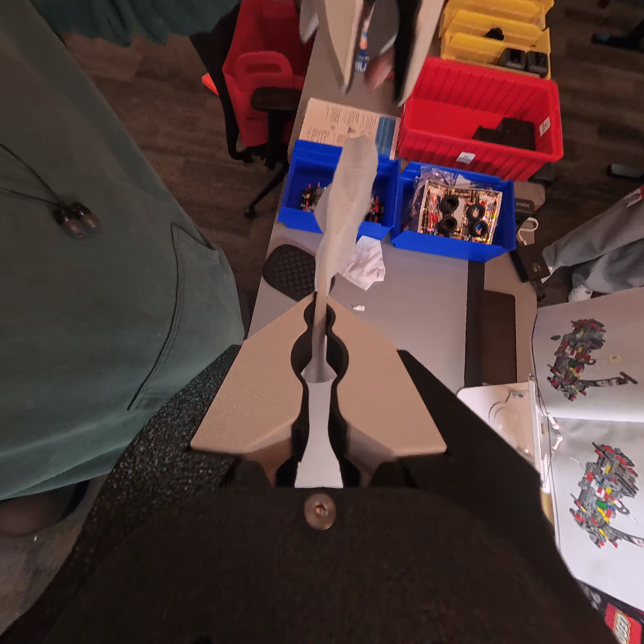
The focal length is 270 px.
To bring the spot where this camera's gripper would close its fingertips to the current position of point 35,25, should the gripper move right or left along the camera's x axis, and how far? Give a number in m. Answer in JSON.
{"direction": "left", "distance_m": 0.194}

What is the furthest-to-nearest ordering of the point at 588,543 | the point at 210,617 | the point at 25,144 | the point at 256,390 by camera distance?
the point at 588,543 → the point at 25,144 → the point at 256,390 → the point at 210,617

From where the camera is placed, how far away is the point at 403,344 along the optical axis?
697mm

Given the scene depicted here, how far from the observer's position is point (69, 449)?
0.814 feet

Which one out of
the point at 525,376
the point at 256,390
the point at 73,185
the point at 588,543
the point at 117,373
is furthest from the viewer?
the point at 525,376

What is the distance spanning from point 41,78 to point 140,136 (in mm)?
1989

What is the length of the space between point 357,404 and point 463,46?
46.69 inches

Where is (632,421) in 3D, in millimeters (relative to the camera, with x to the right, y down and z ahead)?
(466, 149, 406)

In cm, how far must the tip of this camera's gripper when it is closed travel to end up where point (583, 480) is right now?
58.5

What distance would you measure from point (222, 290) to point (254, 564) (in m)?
0.395

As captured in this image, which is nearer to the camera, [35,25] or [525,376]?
[35,25]

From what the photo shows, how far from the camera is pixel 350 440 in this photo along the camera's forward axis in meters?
0.071

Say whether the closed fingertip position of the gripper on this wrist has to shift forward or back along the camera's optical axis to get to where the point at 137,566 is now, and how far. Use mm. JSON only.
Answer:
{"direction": "back", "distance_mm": 110}

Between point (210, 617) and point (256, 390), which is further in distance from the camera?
point (256, 390)

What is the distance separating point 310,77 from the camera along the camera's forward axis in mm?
844

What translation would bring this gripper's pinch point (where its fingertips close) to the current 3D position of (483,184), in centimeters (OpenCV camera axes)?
(44.5, -36.3, 59.0)

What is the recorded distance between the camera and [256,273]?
1.484 m

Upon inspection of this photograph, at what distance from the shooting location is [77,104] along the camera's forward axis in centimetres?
21.0

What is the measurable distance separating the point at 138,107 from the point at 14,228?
2.232 m

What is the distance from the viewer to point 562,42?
2128mm

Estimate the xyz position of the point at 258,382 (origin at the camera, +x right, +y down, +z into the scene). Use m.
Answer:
(-0.019, 0.018, 0.082)

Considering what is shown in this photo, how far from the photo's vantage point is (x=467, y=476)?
59mm

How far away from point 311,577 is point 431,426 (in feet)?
0.139

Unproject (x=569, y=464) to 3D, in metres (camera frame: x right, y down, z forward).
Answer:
(0.421, 0.242, 0.460)

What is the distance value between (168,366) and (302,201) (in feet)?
2.000

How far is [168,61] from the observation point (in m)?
1.818

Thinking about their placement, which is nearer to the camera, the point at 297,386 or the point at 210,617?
the point at 210,617
